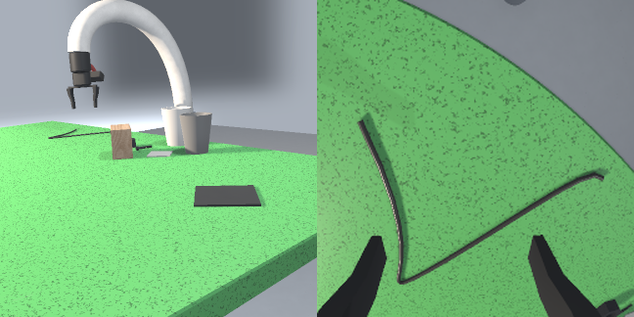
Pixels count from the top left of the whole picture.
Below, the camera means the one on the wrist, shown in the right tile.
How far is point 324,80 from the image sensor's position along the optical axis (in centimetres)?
14.1

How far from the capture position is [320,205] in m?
0.179

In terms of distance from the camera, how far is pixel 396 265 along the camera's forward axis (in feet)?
0.706

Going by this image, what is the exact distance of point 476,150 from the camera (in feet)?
0.574

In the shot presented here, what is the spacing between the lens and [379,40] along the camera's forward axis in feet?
0.448

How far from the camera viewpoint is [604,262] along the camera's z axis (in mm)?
248

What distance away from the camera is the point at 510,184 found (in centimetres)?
18.9

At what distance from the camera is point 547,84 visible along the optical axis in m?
0.922

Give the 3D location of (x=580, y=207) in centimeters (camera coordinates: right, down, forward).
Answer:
(9.8, 4.3, 20.7)

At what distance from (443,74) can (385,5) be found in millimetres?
62

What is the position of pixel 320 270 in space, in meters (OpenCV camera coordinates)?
(-0.176, 0.122, 0.212)
